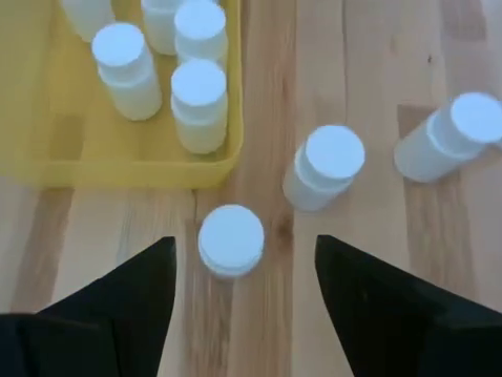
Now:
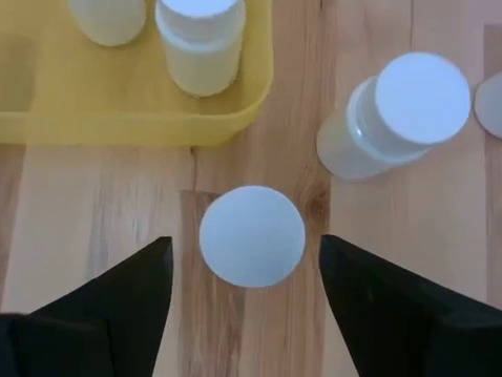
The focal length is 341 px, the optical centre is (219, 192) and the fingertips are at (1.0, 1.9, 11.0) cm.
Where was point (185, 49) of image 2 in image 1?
[188, 123]
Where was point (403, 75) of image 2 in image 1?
[323, 138]
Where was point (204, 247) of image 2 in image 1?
[202, 248]
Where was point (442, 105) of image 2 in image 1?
[347, 155]
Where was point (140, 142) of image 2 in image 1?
[155, 184]
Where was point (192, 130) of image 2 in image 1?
[191, 174]
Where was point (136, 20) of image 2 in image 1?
[155, 103]
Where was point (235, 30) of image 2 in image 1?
[222, 111]
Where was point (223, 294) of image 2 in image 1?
[215, 296]
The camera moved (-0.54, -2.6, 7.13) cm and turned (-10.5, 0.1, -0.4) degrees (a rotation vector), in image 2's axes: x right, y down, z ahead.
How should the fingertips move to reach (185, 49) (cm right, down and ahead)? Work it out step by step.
Match in image 1: (188, 123)
Lens distortion: small
Without the rotation = (188, 123) rotated by (10.5, -0.1, 0.4) degrees = (186, 54)
Disparity in y = 54 - 49 = 5 px, too small to triangulate
Estimated depth ≈ 14.4 cm
Right of the camera = (x - centre x) · depth / focal length = (185 - 219) · 14.4 / 341 = -1.4 cm
Down from the camera = (y - centre y) · depth / focal length = (49 - 192) · 14.4 / 341 = -6.0 cm
Offset = (right, down, depth) - fingertips = (-1.4, -6.0, 14.4) - (1.0, 1.9, 11.0) = (-2.4, -7.9, 3.4) cm
If I closed now, would that point be between the fingertips? no
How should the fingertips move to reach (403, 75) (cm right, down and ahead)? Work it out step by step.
Match in image 1: (323, 138)
Lens distortion: small
Without the rotation = (323, 138) rotated by (10.5, -0.1, 0.4) degrees = (328, 72)
Disparity in x = 328 - 403 = -75 px
Pixels from centre = 328 - 219 = 109 px
Depth = (focal length · move right - pixels from centre · move ahead) / disparity = (341 · (-0.54) - 109 · 7.13) / (-75) = (-184.14 - 777.17) / (-75) = -961.31 / (-75) = 12.8 cm
Right of the camera = (x - centre x) · depth / focal length = (403 - 219) · 12.8 / 341 = 6.9 cm
Down from the camera = (y - centre y) · depth / focal length = (75 - 192) · 12.8 / 341 = -4.4 cm
Offset = (right, down, depth) - fingertips = (6.9, -4.4, 12.8) - (1.0, 1.9, 11.0) = (5.9, -6.3, 1.8) cm
If I closed now, would that point be between the fingertips? no
